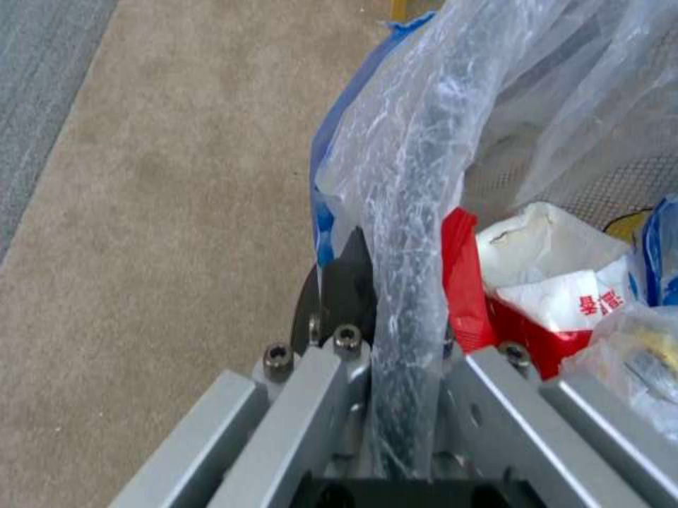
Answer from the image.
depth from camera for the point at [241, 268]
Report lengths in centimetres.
48.4 centimetres.

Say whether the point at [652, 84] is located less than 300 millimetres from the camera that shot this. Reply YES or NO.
YES.

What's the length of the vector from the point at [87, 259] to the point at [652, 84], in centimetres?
60.1 centimetres.

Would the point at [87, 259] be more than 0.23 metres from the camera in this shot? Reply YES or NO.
YES.

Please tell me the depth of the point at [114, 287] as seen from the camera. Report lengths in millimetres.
471 millimetres.

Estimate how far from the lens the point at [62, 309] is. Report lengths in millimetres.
460 millimetres.

